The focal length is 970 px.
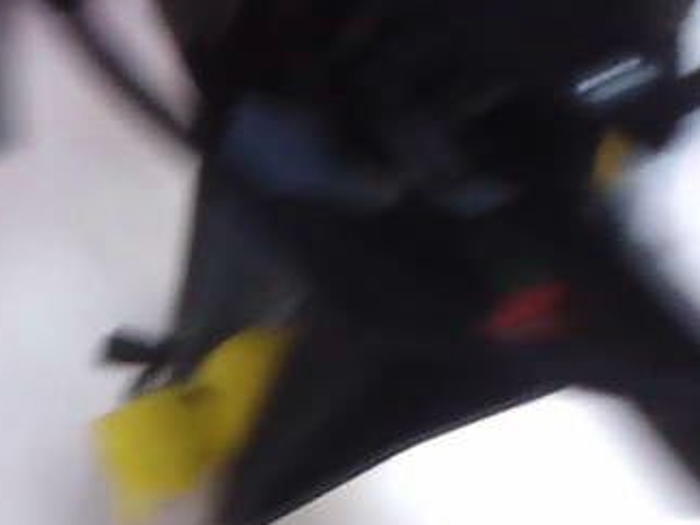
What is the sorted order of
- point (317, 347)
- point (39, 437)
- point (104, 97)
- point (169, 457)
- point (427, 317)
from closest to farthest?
point (427, 317), point (317, 347), point (169, 457), point (39, 437), point (104, 97)

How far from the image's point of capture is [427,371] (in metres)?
0.16

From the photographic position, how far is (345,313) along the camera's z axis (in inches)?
5.04

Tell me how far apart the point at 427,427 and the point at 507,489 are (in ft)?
0.20

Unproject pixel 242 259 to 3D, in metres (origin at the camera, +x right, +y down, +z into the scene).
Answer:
(-0.020, -0.001, 0.181)

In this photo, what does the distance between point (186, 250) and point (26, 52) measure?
16.8 cm

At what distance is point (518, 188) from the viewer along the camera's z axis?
0.13m

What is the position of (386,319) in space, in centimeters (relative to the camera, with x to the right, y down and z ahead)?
(0.5, 0.7, 12.6)

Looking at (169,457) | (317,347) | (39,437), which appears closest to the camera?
(317,347)

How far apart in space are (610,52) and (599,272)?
0.03 meters

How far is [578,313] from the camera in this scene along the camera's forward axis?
122mm

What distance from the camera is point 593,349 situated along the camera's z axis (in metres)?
0.12

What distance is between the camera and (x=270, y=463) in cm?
17.2

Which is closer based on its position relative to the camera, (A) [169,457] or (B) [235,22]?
(B) [235,22]

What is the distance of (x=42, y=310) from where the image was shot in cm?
24.5

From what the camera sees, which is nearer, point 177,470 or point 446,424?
point 446,424

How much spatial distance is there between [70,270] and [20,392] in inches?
1.66

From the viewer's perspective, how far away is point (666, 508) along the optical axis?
0.21m

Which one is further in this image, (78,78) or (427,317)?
(78,78)

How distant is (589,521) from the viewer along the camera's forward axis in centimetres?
20.7

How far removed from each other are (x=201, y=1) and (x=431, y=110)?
0.05m

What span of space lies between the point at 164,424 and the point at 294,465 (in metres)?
0.03

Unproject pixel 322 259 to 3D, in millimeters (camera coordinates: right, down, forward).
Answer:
(-4, 0, 129)
